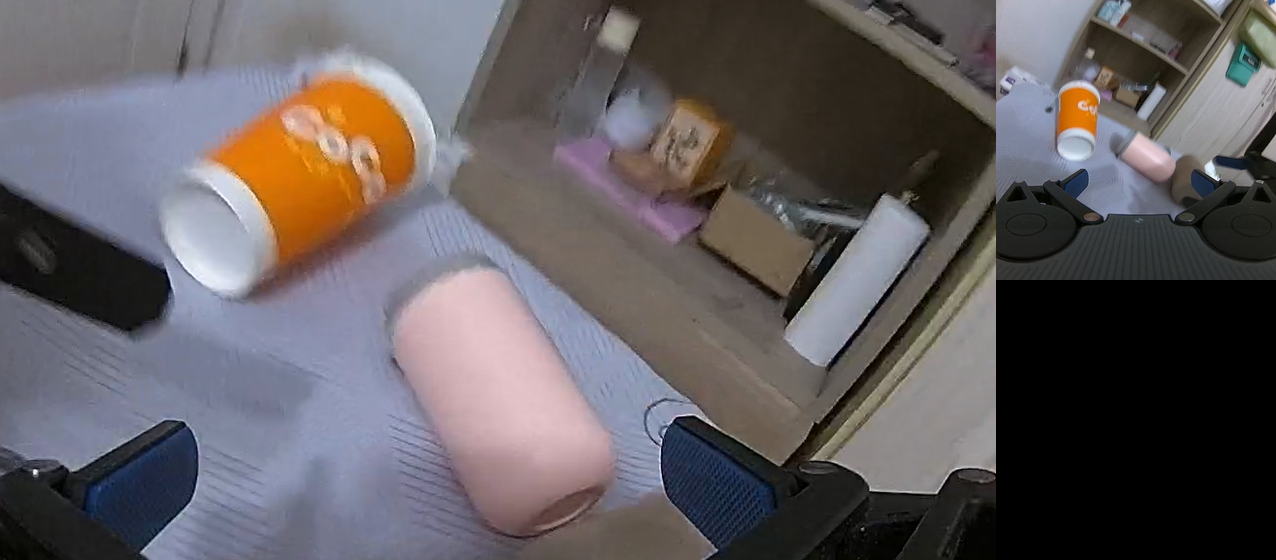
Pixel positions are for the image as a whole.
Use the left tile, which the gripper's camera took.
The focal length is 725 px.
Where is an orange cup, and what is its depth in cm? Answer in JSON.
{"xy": [301, 182], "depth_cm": 32.8}
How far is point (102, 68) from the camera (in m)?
1.354
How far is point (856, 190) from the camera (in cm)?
77.0
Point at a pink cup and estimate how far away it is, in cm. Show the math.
Pixel: (499, 415)
Endpoints: (435, 436), (563, 358)
Span in pixels = √((563 − 435)² + (436 − 358)²) = 150 px
True span ≈ 6.2 cm
Distance from the camera = focal length × true span / span in pixels = 725 × 6.2 / 150 = 30.0 cm
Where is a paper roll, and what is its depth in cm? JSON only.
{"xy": [861, 280], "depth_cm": 60.3}
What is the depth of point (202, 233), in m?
0.319
